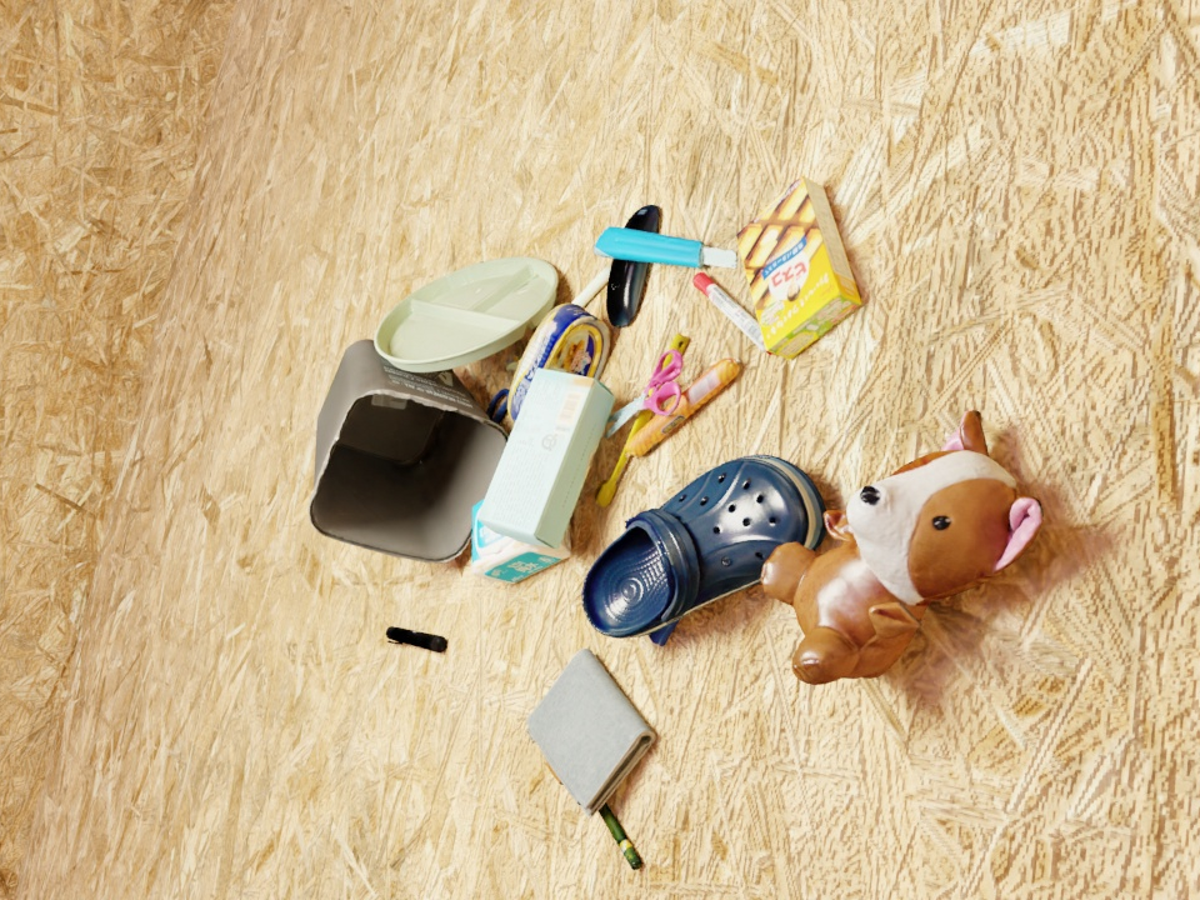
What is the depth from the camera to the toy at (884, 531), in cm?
79.0
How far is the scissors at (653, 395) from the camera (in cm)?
112.5
